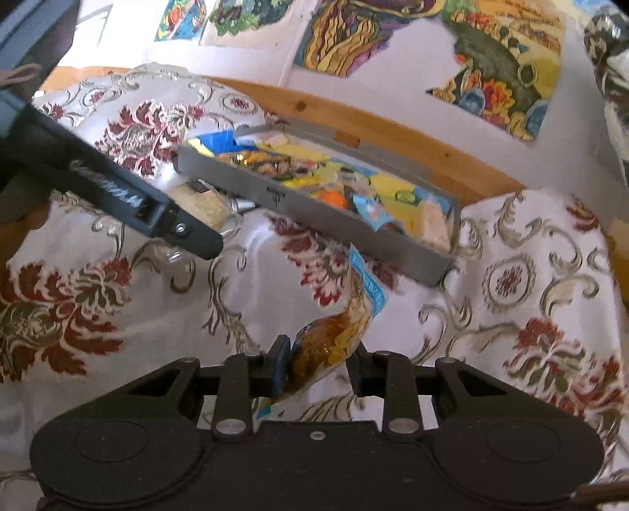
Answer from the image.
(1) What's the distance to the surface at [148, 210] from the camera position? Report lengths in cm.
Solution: Maybe 10.6 centimeters.
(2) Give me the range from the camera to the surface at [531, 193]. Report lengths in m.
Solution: Somewhere near 0.337 meters.
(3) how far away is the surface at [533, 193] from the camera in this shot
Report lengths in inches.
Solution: 13.1 inches, roughly.
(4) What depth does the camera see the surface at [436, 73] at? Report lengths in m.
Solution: 0.448 meters, roughly.
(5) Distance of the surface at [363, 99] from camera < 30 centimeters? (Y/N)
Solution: N
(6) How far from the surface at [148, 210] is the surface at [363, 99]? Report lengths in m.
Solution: Straight line: 0.550 meters.
